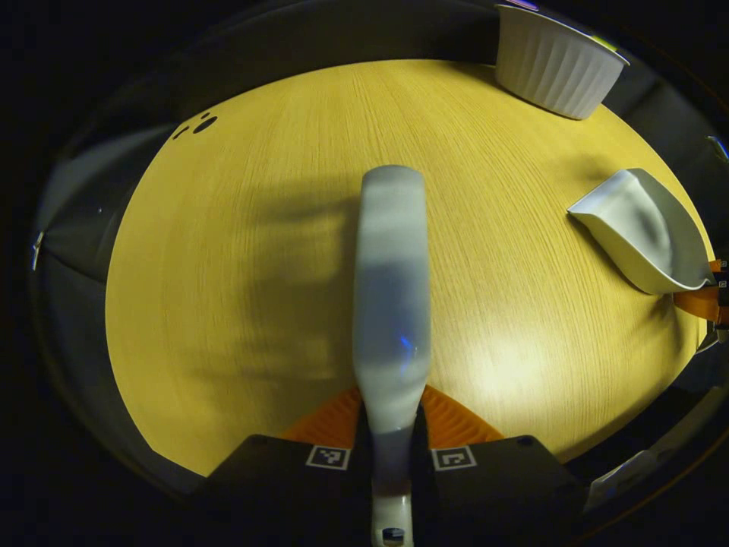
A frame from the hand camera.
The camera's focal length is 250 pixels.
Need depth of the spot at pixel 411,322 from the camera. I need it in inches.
approx. 3.8 inches
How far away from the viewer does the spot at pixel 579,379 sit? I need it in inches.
approx. 4.3 inches
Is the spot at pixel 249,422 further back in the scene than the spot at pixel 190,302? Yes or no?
no
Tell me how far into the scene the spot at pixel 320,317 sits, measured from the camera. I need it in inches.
approx. 5.7 inches
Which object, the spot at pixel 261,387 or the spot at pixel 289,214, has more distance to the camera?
the spot at pixel 289,214
